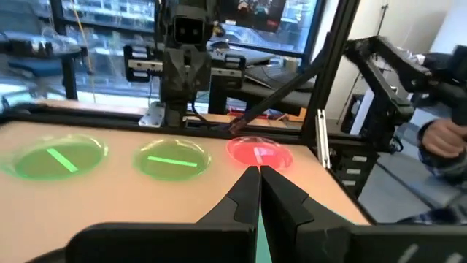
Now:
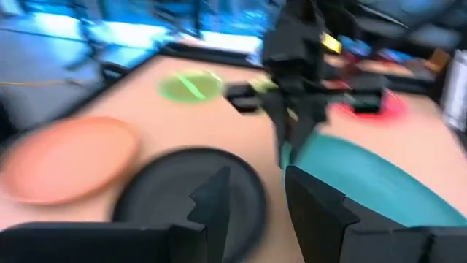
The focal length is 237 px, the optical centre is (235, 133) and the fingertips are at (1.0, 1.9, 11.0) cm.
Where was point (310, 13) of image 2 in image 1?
[204, 76]
